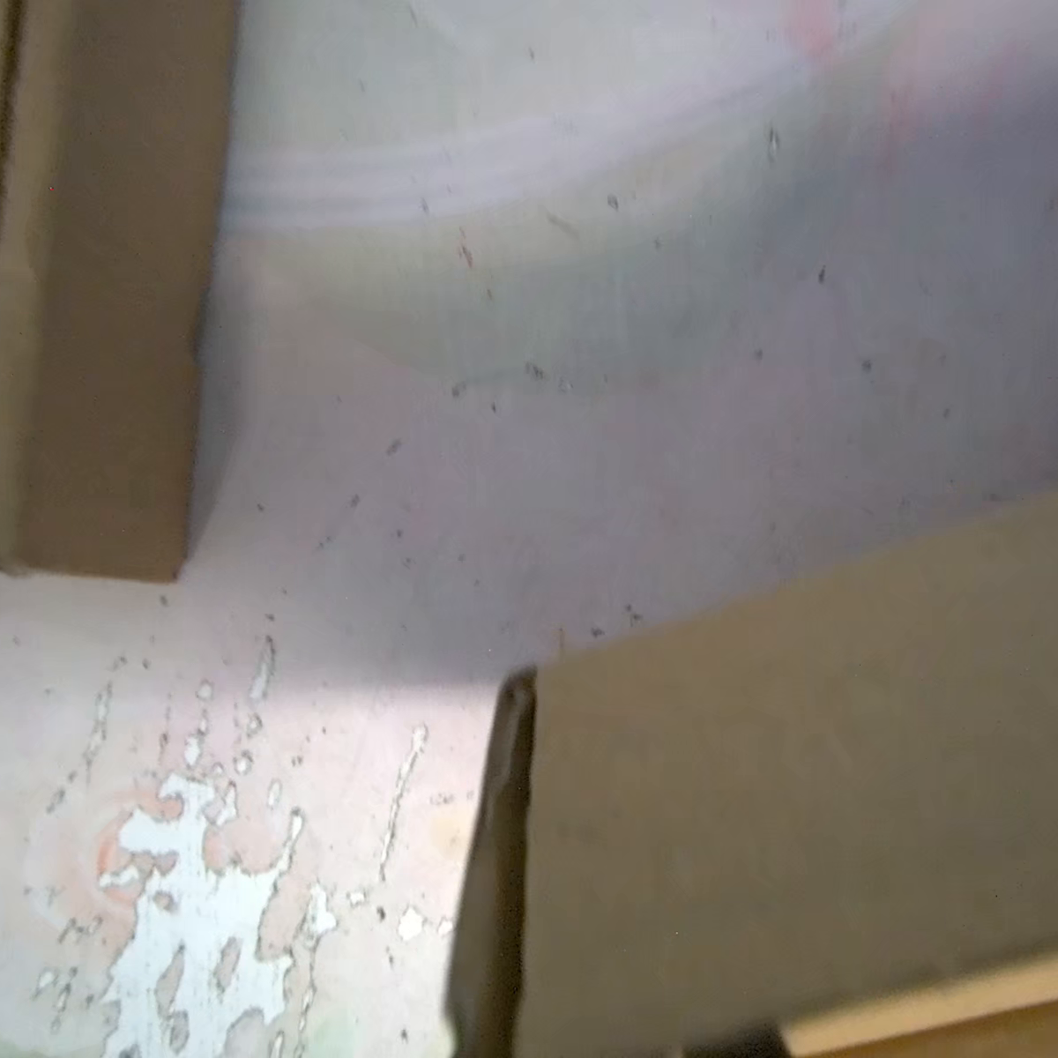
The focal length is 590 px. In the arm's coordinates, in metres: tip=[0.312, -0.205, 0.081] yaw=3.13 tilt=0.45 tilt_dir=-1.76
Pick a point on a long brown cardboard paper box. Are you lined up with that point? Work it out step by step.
Long brown cardboard paper box: pixel (10, 134)
Spot straight below the gripper: (583, 764)
Offset right in the image ≈ -0.104 m
Offset up in the image ≈ 0.127 m
Image right, in the arm's axes = (cos(yaw), sin(yaw)) = (cos(3.13), sin(3.13)) = (-1.000, 0.012)
Image up, in the arm's axes = (-sin(yaw), cos(yaw)) = (-0.012, -1.000)
Move = offset right × image right + offset up × image up = -0.104 × (-1.000, 0.012) + 0.127 × (-0.012, -1.000) = (0.102, -0.128) m
Goal = tip + move = (0.312, -0.205) + (0.102, -0.128) = (0.414, -0.333) m
Length of the move = √(0.102² + (-0.128)²) = 0.164 m
Lined up (within 0.02 m)? 0.164 ≥ 0.02, so no
